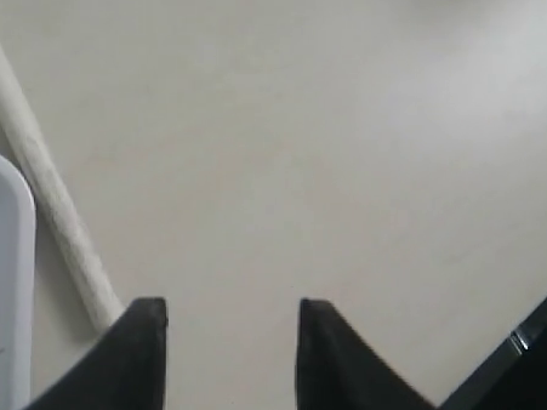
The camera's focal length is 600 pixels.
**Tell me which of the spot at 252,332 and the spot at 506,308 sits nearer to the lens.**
the spot at 252,332

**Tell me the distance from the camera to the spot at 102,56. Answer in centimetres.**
around 27.2 centimeters

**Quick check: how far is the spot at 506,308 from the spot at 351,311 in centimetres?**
around 9.0 centimeters

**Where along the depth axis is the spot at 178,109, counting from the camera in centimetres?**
around 28.1 centimeters

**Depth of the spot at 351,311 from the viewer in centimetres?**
around 29.8 centimeters

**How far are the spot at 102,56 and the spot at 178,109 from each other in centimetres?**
around 4.3 centimeters

